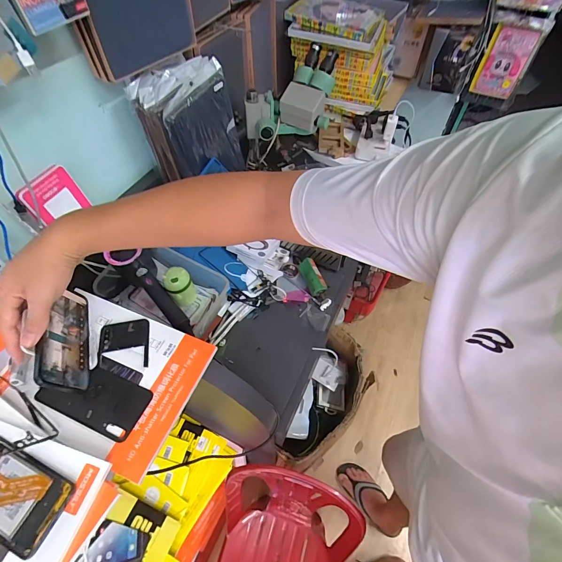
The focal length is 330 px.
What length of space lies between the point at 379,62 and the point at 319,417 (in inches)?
50.89

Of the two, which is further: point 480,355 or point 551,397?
point 480,355

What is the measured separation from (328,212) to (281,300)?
0.515m

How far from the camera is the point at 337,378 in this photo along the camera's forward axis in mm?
1305

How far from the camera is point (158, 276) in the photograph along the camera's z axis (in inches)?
31.53

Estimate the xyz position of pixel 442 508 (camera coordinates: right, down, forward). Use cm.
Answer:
(18.3, 25.7, 37.8)

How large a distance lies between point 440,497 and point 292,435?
2.667 feet

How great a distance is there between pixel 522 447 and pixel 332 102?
116.9cm

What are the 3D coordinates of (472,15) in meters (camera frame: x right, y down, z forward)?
(0.628, -0.869, 1.092)

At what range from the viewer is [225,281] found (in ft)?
2.389

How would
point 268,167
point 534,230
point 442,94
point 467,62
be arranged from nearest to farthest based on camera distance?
point 534,230 → point 268,167 → point 467,62 → point 442,94

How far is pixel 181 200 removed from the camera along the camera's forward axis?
391 mm

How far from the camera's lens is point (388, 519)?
1114 mm

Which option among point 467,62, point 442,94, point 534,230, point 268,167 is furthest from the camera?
point 442,94

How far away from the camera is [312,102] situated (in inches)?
36.82

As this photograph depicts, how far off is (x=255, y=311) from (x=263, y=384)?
0.570ft

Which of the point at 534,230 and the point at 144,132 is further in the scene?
the point at 144,132

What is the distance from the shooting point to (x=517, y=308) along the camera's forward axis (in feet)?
0.748

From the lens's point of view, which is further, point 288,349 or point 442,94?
point 442,94

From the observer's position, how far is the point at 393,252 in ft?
1.046

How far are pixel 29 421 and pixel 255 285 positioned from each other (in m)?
0.479

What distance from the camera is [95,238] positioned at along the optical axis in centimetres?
39.3

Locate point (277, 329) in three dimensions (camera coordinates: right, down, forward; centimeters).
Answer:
(-0.8, 11.3, 78.3)
